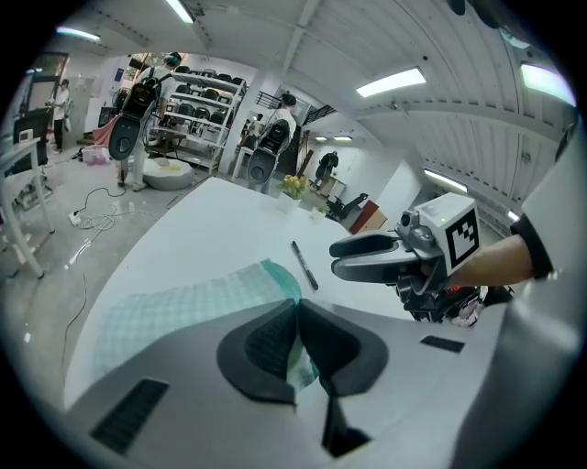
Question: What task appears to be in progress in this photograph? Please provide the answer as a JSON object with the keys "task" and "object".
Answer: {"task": "handling a piece of fabric with a gripper, possibly to fold or move it", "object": "light green checked cloth"}

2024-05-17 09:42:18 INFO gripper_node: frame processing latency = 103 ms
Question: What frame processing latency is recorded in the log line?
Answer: 103 ms

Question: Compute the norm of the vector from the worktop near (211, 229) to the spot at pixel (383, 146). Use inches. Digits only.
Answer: 180.9

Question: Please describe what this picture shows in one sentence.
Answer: A wide-angle view from a gripper shows a white table bearing a light green checked cloth, a dark pen-like object and some yellow flowers, with a second hand-held gripper at the right and people and shelves in the background.

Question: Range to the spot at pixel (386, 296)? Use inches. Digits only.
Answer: 14.7

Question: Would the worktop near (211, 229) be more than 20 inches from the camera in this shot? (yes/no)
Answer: no

